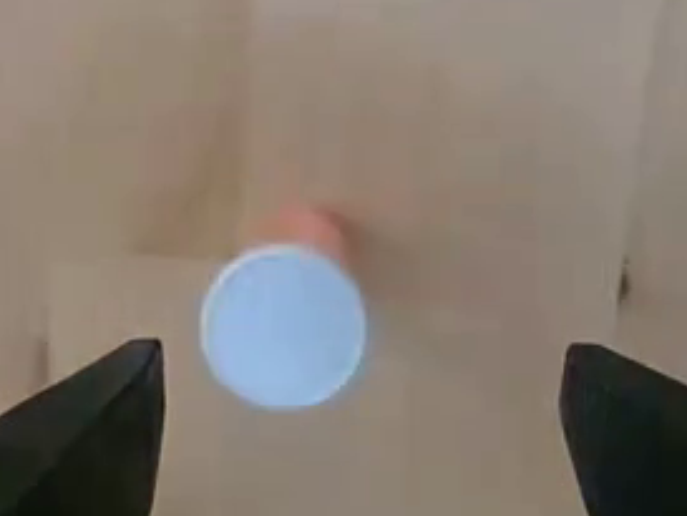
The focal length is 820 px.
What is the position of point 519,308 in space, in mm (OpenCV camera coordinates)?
(41, 12, 195)

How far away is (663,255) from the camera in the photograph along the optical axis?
0.19 meters

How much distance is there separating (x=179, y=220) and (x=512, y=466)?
0.10 meters

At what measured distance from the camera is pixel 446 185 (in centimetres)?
18.9

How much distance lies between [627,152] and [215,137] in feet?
0.31

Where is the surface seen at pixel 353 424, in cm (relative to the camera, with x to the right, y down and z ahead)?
(0.2, 4.0, 19.8)

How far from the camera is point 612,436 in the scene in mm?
94

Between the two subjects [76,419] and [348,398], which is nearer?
[76,419]

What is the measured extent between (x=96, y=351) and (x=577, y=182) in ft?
0.39

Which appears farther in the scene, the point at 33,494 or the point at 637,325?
the point at 637,325

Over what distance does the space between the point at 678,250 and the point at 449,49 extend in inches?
2.80

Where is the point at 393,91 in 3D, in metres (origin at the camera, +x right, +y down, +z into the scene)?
(0.011, -0.038, 0.184)

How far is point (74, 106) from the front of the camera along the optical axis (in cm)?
18.3

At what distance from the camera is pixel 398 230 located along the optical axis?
0.19m

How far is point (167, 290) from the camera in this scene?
191 mm

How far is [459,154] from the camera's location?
0.19 meters

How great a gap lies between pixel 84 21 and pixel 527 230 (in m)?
0.11

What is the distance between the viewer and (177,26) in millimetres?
181

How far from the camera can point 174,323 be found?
193mm

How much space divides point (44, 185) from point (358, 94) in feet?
0.25
